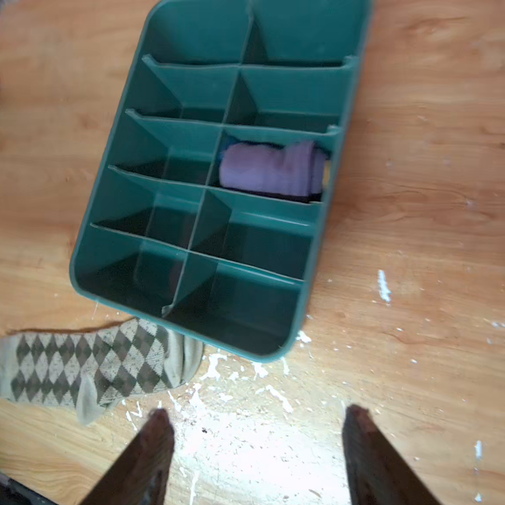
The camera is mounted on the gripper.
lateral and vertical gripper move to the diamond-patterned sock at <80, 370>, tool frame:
Left by 212mm, down by 189mm
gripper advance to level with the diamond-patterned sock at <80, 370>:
198mm
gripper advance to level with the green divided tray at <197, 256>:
196mm
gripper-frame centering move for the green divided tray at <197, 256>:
Left by 58mm, down by 44mm
